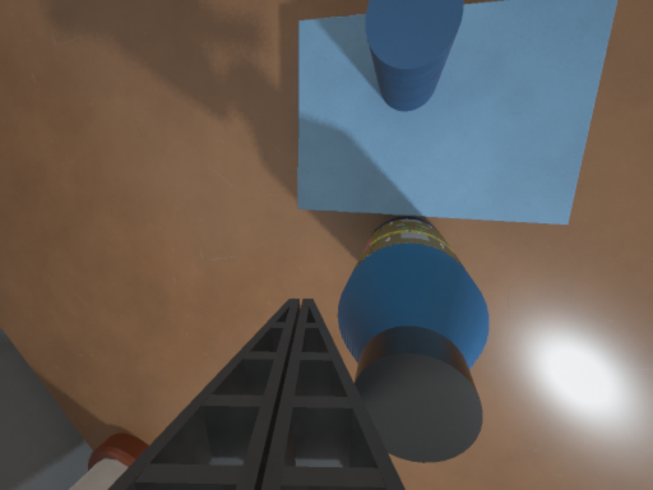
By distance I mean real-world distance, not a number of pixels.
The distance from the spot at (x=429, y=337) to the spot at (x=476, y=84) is 5.5 in.
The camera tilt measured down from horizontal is 71°.
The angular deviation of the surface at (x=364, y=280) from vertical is 27°.
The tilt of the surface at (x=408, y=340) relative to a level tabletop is 90°.
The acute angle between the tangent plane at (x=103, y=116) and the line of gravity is 90°.
